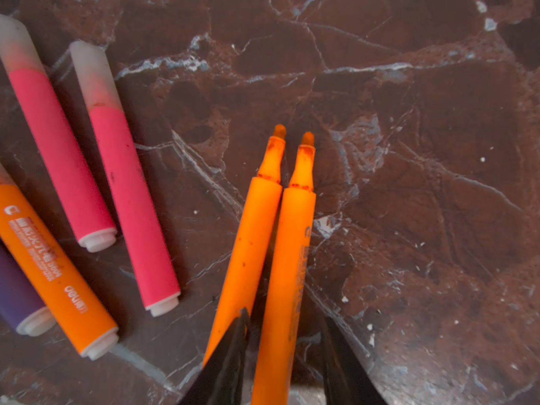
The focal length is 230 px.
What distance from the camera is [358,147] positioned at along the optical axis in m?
0.108

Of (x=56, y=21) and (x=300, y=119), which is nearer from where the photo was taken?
(x=300, y=119)

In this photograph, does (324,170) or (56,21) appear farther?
(56,21)

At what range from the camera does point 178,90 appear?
125 mm

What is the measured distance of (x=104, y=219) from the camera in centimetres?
11.8

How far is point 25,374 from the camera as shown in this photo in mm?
127

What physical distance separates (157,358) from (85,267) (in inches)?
2.34

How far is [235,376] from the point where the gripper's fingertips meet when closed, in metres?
0.022

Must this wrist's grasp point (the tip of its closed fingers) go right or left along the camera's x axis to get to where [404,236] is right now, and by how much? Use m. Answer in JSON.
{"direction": "right", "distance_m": 0.057}

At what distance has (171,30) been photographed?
12.9 centimetres

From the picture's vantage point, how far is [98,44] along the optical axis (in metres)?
0.135

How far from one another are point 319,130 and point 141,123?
0.096 metres

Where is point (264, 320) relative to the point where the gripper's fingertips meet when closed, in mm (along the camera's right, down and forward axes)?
(-7, -5, 1)

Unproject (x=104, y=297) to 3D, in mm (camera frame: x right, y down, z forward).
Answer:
(-85, 46, 123)

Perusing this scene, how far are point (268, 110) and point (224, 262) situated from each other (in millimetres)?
75

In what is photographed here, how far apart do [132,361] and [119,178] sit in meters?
0.085

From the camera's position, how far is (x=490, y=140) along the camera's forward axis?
0.099 metres

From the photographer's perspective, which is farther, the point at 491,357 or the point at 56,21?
the point at 56,21

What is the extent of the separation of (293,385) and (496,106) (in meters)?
0.153

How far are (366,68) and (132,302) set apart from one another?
161 mm

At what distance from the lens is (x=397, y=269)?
0.331ft

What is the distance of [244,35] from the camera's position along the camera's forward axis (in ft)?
0.400

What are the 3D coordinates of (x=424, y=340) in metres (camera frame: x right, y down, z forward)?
(0.069, 0.057, 0.097)

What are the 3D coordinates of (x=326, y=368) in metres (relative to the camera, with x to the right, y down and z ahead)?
(0.021, 0.057, 0.083)

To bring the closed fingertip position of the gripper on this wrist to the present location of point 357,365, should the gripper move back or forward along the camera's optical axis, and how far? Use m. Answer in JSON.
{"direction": "back", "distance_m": 0.027}
